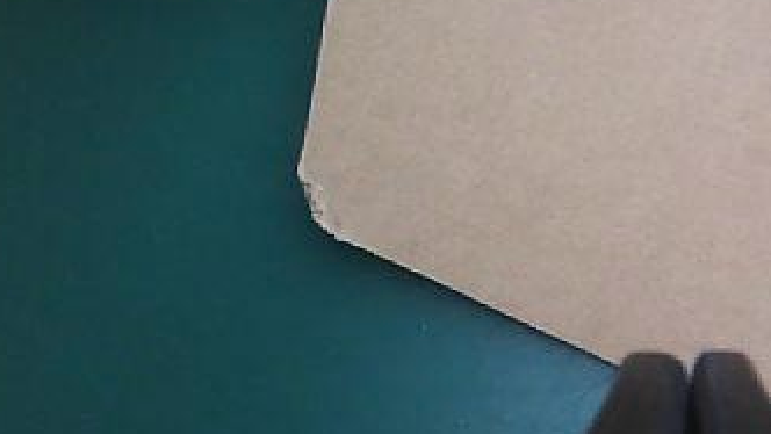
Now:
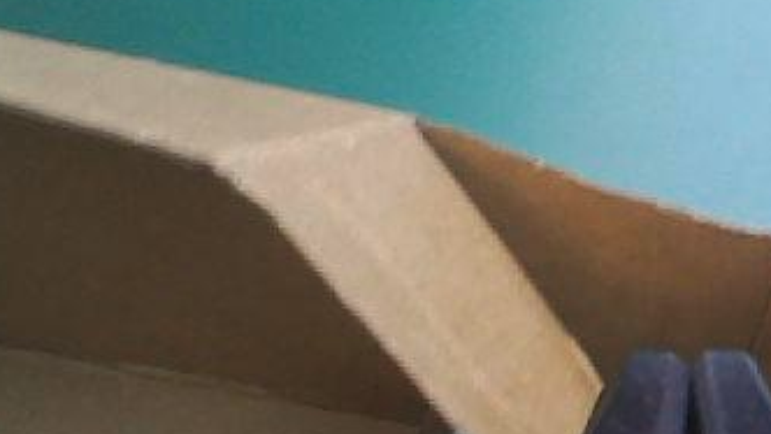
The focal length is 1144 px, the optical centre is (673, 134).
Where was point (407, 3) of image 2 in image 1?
out of view
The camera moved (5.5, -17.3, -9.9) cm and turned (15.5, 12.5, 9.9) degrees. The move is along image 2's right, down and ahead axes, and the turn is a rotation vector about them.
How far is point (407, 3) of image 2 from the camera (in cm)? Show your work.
Same point in image 1: out of view, so can't triangulate
Estimated depth ≈ 54.2 cm
